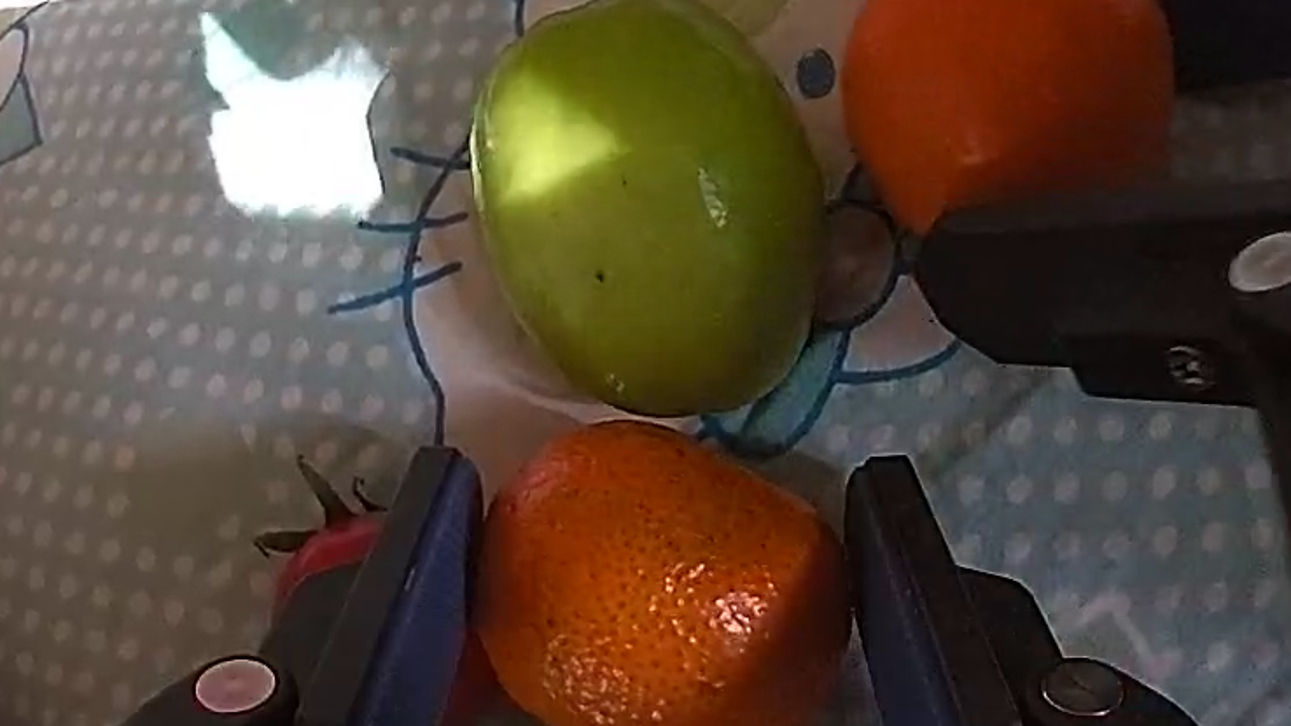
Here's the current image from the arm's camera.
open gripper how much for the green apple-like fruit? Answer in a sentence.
The real-world width of the green apple-like fruit is close to 39 mm.
